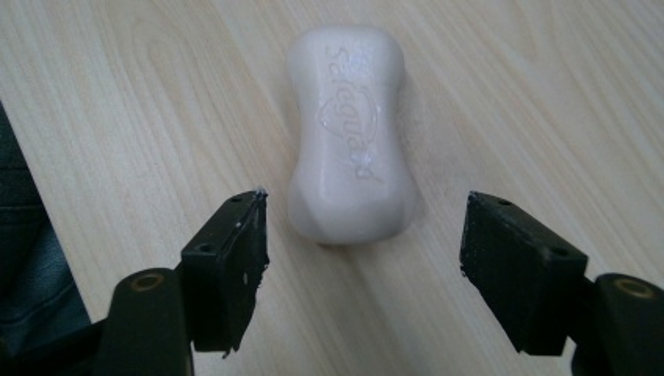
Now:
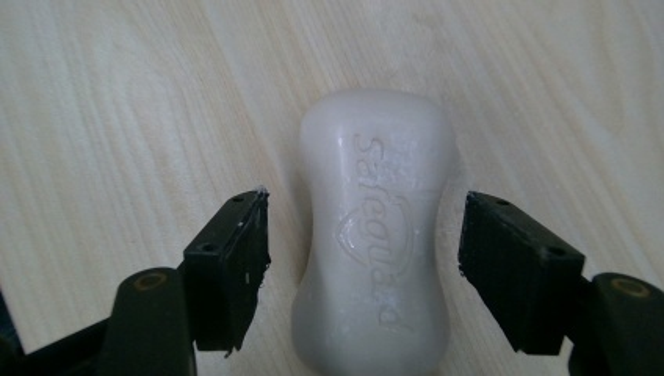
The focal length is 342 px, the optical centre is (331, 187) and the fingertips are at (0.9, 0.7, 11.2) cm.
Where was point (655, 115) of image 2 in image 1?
[559, 45]
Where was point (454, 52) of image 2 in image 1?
[401, 9]
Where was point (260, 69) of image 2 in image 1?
[252, 29]
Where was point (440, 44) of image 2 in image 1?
[389, 4]
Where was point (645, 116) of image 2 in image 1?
[552, 46]
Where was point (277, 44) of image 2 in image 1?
[264, 10]
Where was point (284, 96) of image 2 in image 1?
[271, 46]
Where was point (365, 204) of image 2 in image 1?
[338, 94]
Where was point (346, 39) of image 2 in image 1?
[317, 4]
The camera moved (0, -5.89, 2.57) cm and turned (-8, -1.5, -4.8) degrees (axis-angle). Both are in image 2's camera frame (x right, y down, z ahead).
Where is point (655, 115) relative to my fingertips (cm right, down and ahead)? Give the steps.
In image 1: (559, 45)
Lens distortion: small
Without the rotation = (559, 45) rotated by (8, 1.5, 4.8) degrees = (603, 4)
Parallax in y = 4 - 115 = -111 px
Pixels from centre = 4 - 187 = -183 px
Depth = (focal length · move down - pixels from centre · move ahead) / parallax = (342 · (-5.89) - (-183) · 2.57) / (-111) = (-2014.38 - (-470.31)) / (-111) = -1544.07 / (-111) = 13.9 cm
Right of the camera ≈ 13.3 cm
Down from the camera ≈ -3.0 cm
From the fingertips = (right, down, depth) - fingertips = (13.3, -3.0, 13.9) - (0.9, 0.7, 11.2) = (12.4, -3.7, 2.7) cm
Between the fingers? no
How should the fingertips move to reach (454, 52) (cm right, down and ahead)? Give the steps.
In image 1: (401, 9)
Lens distortion: small
Without the rotation = (401, 9) rotated by (8, 1.5, 4.8) degrees = (435, -51)
Parallax in y = -51 - 52 = -103 px
Pixels from centre = -51 - 187 = -238 px
Depth = (focal length · move down - pixels from centre · move ahead) / parallax = (342 · (-5.89) - (-238) · 2.57) / (-103) = (-2014.38 - (-611.66)) / (-103) = -1402.72 / (-103) = 13.6 cm
Right of the camera = (x - centre x) · depth / focal length = (454 - 331) · 13.6 / 342 = 4.9 cm
Down from the camera = (y - centre y) · depth / focal length = (52 - 187) · 13.6 / 342 = -5.4 cm
From the fingertips = (right, down, depth) - fingertips = (4.9, -5.4, 13.6) - (0.9, 0.7, 11.2) = (4.0, -6.1, 2.4) cm
Between the fingers? no
